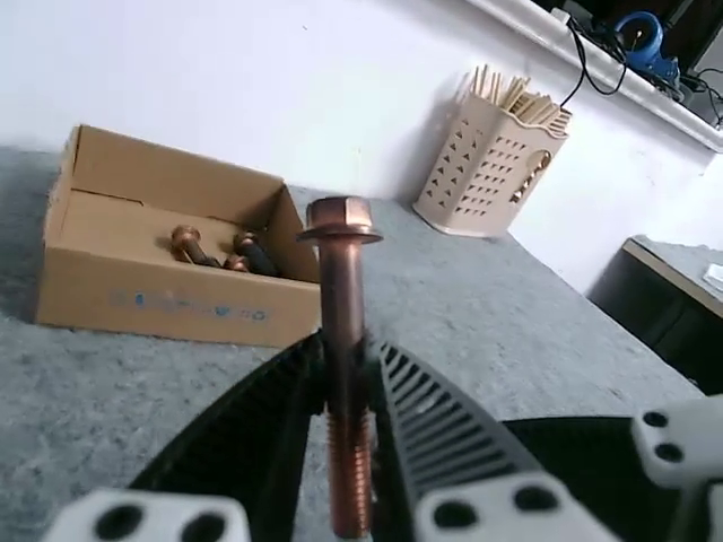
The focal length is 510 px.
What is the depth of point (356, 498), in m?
0.116
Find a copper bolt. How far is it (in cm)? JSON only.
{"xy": [341, 372], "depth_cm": 11.7}
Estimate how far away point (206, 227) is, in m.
0.406
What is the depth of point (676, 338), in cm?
122.3
